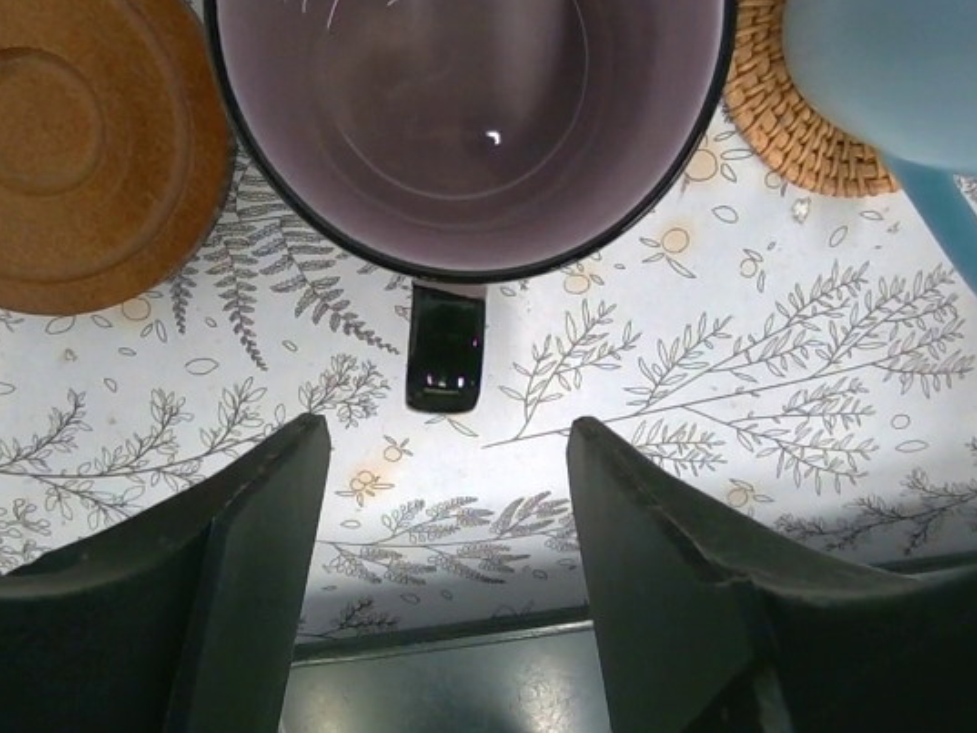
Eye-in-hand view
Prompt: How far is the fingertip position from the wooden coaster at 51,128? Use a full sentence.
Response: The gap between the jaw tips and the wooden coaster at 51,128 is about 5.8 inches.

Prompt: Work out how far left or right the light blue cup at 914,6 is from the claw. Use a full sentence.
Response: The lateral move that lines the hand up with the light blue cup at 914,6 is 3.6 inches right.

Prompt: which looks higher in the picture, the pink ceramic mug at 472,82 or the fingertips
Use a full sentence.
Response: In the picture, the pink ceramic mug at 472,82 appears higher than the fingertips.

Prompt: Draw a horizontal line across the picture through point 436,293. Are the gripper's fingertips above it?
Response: No.

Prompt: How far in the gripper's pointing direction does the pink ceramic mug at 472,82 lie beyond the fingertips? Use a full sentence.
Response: The approach depth from the fingertips to the pink ceramic mug at 472,82 is about 4.0 inches.

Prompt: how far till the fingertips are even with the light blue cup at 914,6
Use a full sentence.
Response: Looking down the gripper's axis, the fingertips are behind the light blue cup at 914,6 by 2.1 inches.

